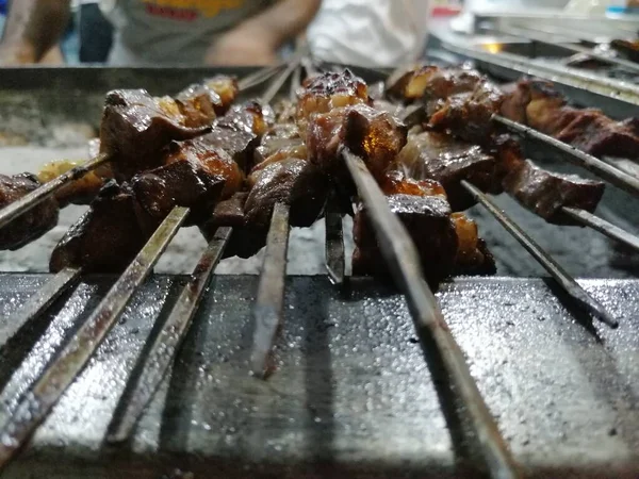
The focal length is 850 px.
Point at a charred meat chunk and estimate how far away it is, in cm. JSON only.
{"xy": [140, 130], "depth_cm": 31.1}
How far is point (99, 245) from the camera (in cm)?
28.1
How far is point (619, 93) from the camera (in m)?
0.40
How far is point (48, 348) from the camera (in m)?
0.24
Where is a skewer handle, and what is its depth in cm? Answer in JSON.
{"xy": [544, 260], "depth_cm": 27.2}
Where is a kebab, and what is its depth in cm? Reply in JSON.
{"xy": [473, 157], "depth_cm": 34.2}
